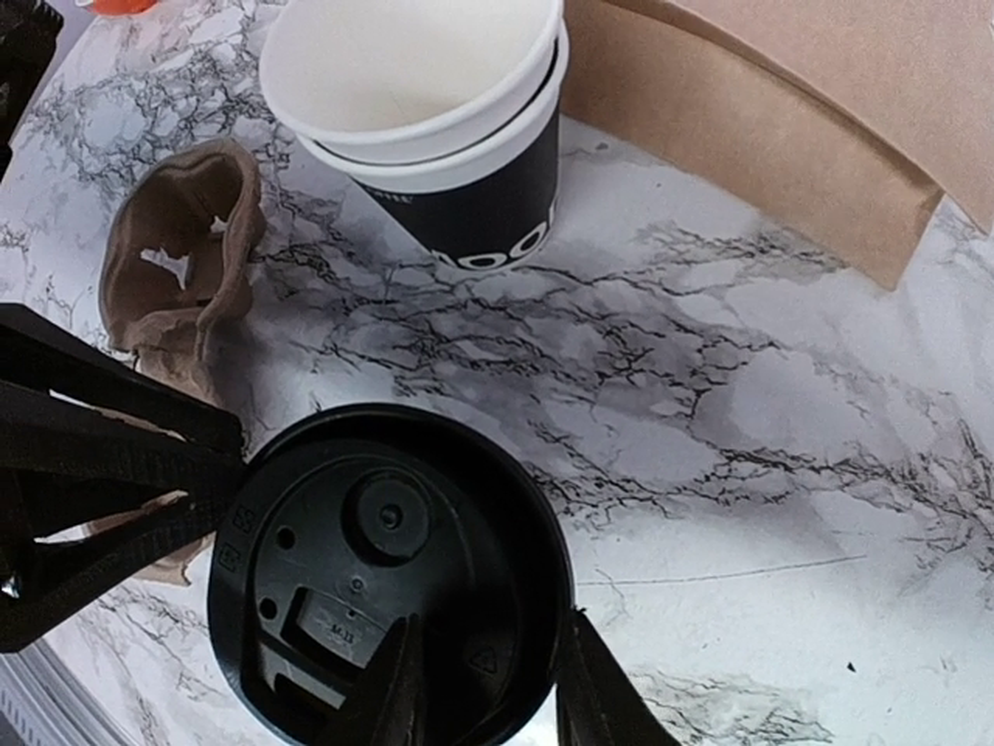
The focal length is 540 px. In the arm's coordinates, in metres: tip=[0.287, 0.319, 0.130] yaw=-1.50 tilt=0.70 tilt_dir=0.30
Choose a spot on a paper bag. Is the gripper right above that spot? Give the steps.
Paper bag: at (841, 112)
Spot straight below the gripper: (490, 640)
Gap right in the image: about 0.116 m
Gap up in the image: about 0.143 m
Image right, in the arm's axes = (cos(yaw), sin(yaw)) = (cos(-1.50), sin(-1.50)) = (0.071, -0.997)
Image up, in the arm's axes = (-sin(yaw), cos(yaw)) = (0.997, 0.071)
Move = gap right * image right + gap up * image up = 0.116 * (0.071, -0.997) + 0.143 * (0.997, 0.071) = (0.151, -0.105) m
New position = tip + move = (0.287, 0.319) + (0.151, -0.105) = (0.438, 0.214) m
Distance to move = sqrt(0.151^2 + (-0.105)^2) = 0.184 m
Lined up (within 0.02 m)? 0.184 >= 0.02, so no
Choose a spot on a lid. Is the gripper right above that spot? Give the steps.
Lid: at (375, 516)
Spot straight below the gripper: (490, 640)
Gap right in the image: about -0.023 m
Gap up in the image: about 0.024 m
Image right, in the arm's axes = (cos(yaw), sin(yaw)) = (cos(-1.50), sin(-1.50)) = (0.071, -0.997)
Image up, in the arm's axes = (-sin(yaw), cos(yaw)) = (0.997, 0.071)
Move = gap right * image right + gap up * image up = -0.023 * (0.071, -0.997) + 0.024 * (0.997, 0.071) = (0.022, 0.025) m
New position = tip + move = (0.287, 0.319) + (0.022, 0.025) = (0.309, 0.344) m
Distance to move = sqrt(0.022^2 + 0.025^2) = 0.033 m
Lined up (within 0.02 m)? 0.033 >= 0.02, so no
